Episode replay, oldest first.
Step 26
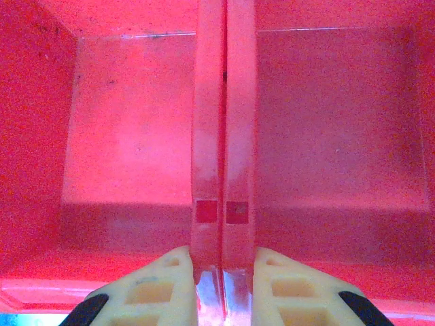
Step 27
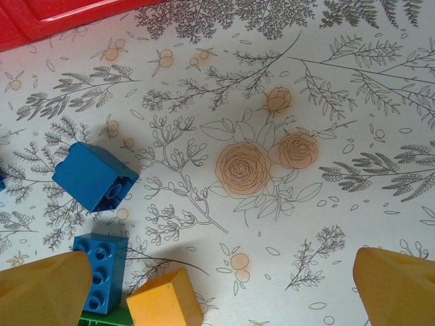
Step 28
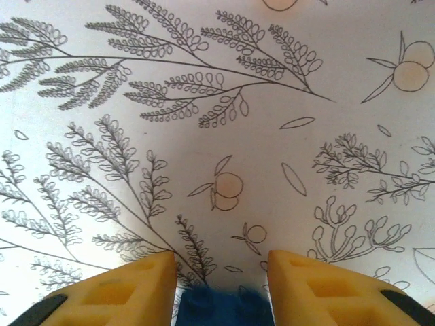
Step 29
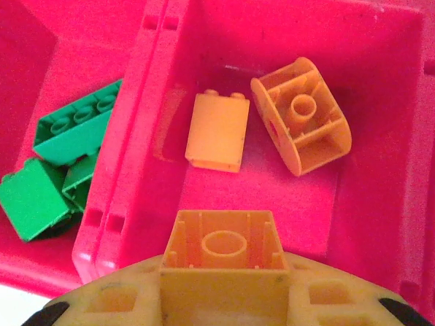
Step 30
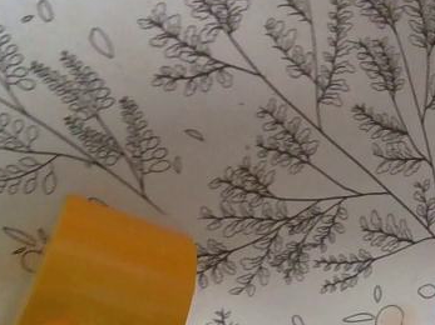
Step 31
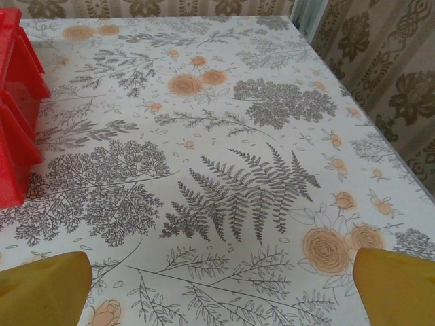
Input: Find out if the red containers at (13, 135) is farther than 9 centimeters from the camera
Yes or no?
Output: Yes.
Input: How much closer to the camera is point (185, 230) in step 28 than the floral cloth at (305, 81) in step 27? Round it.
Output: 10 centimeters.
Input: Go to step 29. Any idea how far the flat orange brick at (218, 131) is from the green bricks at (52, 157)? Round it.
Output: 10 centimeters.
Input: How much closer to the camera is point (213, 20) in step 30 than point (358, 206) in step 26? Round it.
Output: 4 centimeters.
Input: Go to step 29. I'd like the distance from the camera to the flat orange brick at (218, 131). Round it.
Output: 16 centimeters.
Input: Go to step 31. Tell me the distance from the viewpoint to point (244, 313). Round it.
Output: 19 centimeters.
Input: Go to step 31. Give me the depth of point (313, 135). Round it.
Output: 30 centimeters.
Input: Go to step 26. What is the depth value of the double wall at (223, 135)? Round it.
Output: 9 centimeters.
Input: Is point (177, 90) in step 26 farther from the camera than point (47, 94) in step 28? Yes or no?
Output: Yes.
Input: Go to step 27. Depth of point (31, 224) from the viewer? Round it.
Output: 21 centimeters.
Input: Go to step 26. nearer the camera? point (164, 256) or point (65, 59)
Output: Point (164, 256).
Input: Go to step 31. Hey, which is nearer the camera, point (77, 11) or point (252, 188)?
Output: Point (252, 188).
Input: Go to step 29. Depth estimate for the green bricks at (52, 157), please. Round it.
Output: 17 centimeters.
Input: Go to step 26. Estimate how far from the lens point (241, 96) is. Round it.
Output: 9 centimeters.
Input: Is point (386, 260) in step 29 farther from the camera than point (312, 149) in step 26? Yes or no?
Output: No.
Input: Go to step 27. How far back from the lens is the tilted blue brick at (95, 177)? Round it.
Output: 17 centimeters.
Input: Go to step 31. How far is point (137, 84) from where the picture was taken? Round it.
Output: 32 centimeters.
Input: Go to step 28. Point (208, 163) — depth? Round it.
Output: 9 centimeters.
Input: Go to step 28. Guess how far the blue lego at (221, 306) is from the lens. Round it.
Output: 9 centimeters.
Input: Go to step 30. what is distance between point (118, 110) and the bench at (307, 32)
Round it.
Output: 5 centimeters.
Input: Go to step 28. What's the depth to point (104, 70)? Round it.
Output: 8 centimeters.
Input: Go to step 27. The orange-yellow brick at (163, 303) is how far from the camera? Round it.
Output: 16 centimeters.
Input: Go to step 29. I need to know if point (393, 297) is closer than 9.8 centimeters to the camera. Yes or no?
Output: Yes.
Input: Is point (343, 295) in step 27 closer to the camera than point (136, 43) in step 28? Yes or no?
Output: No.
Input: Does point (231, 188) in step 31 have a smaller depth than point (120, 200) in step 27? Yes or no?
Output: No.
